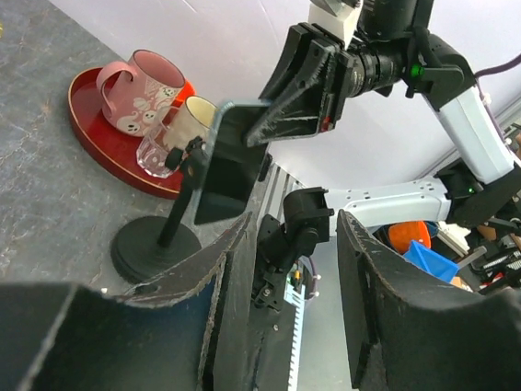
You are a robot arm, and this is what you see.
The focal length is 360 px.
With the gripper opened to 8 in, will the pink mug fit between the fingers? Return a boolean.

True

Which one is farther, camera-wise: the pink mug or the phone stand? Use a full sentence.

Between the phone stand and the pink mug, the one that lies farther from the camera is the pink mug.

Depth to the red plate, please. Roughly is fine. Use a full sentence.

The distance from the camera to the red plate is 22 in.

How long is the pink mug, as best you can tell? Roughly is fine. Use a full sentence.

The actual length of the pink mug is close to 5 in.

